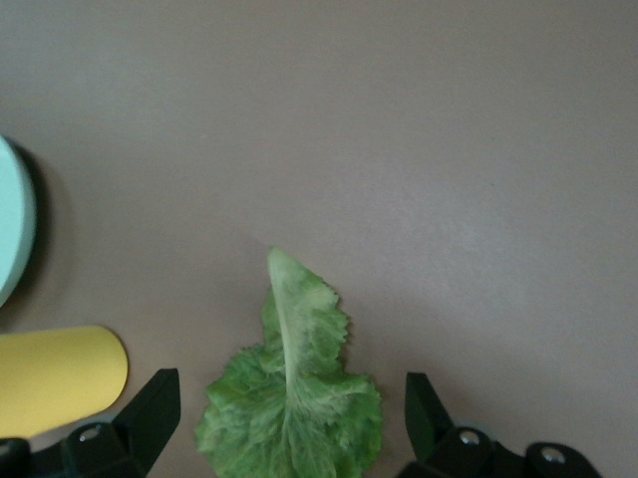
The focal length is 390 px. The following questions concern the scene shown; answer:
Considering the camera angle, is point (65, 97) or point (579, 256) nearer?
point (579, 256)

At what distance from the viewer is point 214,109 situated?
29.4cm

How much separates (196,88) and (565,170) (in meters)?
0.27

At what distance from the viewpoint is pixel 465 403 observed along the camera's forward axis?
0.23 metres

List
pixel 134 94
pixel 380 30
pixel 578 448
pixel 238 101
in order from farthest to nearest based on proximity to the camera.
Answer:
1. pixel 134 94
2. pixel 238 101
3. pixel 380 30
4. pixel 578 448

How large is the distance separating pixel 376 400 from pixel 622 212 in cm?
17.9

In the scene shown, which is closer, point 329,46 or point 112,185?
point 329,46

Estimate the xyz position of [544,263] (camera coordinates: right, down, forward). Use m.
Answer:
(0.130, 0.013, 0.224)

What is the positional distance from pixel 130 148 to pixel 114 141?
1.8 centimetres

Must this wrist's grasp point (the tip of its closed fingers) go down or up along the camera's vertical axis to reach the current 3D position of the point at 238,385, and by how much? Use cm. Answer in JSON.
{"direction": "down", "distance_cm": 3.7}

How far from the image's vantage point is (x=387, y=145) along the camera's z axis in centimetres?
25.6

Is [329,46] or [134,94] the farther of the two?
[134,94]

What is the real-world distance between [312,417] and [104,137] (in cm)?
27.4

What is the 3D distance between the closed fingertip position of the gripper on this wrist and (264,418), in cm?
9.2

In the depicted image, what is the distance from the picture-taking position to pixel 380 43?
0.27m

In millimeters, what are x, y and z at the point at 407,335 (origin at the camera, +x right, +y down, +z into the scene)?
(53, 59, 239)

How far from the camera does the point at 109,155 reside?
314mm

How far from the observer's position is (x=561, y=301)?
0.719ft

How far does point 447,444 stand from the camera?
0.10m

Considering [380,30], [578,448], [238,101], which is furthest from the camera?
[238,101]

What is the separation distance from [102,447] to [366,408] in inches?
6.59

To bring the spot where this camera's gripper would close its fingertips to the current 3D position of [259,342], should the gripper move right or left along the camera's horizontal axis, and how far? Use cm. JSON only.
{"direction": "left", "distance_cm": 3.1}

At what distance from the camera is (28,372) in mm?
216

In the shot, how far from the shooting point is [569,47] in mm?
235

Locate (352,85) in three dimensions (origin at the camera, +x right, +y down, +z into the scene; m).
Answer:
(0.022, -0.108, 0.268)

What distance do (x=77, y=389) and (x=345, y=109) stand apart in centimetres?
25.5

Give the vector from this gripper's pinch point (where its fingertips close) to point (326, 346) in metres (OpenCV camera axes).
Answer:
(0.014, 0.005, 0.073)
